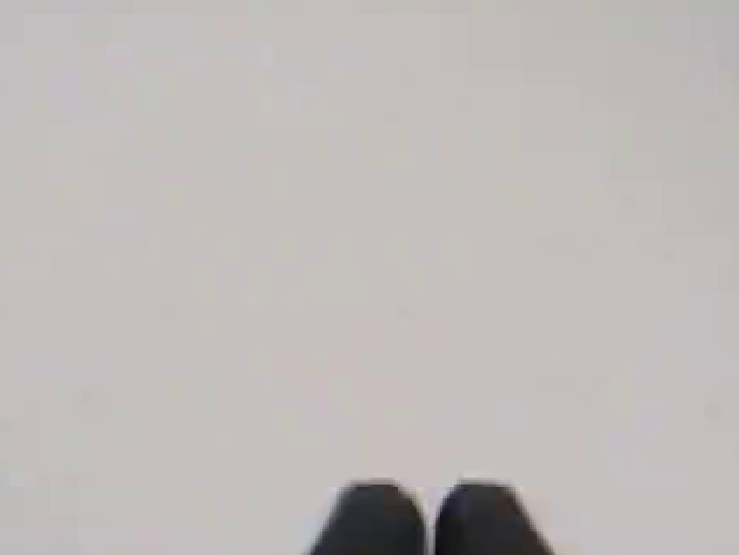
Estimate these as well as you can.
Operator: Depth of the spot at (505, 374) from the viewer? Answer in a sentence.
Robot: Its depth is about 40.0 cm.
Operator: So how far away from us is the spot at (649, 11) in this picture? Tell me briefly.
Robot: Around 57.3 cm.
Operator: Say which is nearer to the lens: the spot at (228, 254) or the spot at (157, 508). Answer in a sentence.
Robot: Pretty sure it's the spot at (157, 508).
